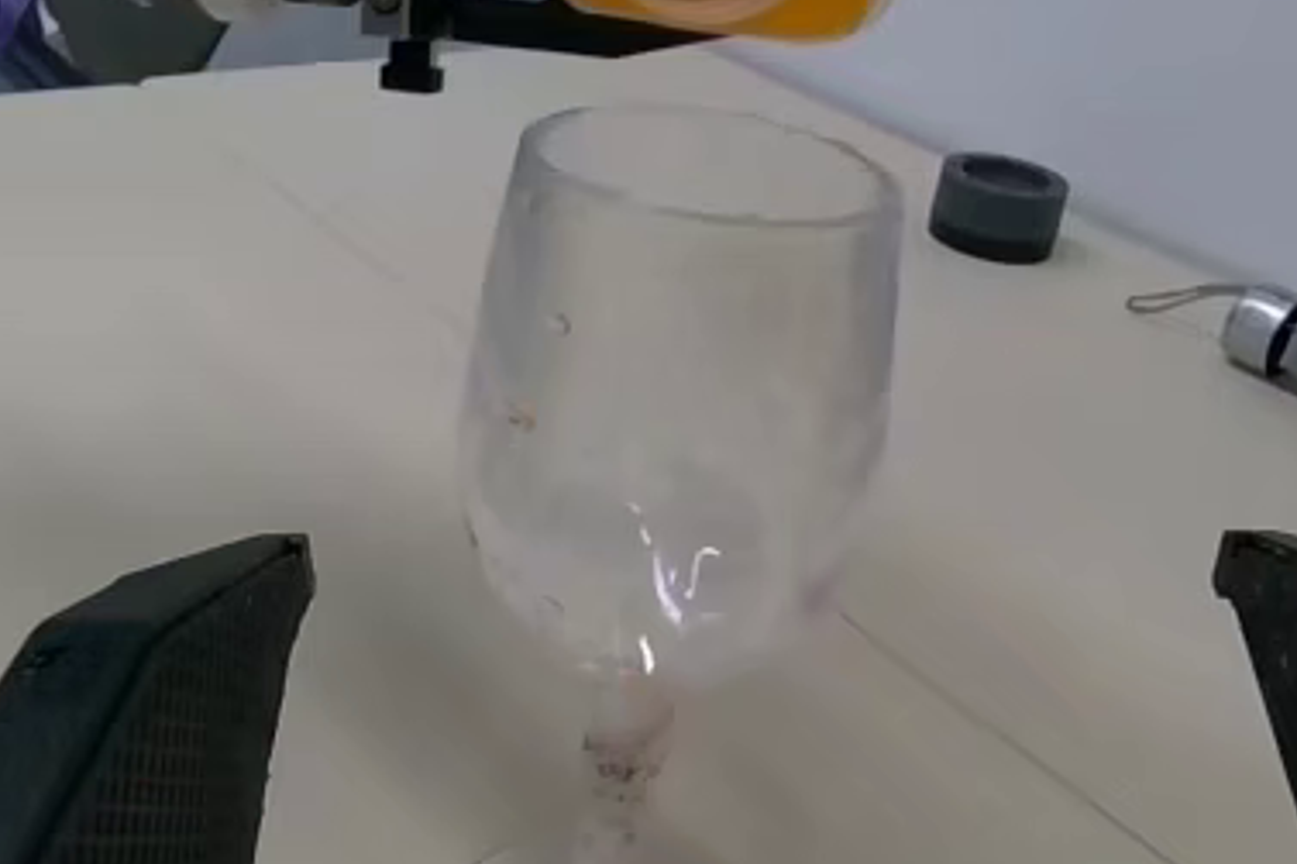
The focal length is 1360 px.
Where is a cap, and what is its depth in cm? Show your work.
Pixel: (1002, 204)
Edge pixels: (936, 194), (1060, 222)
Span in pixels = sqrt((1060 - 936)^2 + (222 - 194)^2) = 127 px
Actual span ≈ 6.3 cm
Distance = focal length * actual span / span in pixels = 1360 * 6.3 / 127 = 67.5 cm
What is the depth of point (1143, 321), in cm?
63.6
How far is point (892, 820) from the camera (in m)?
0.335
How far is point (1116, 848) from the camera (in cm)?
33.7
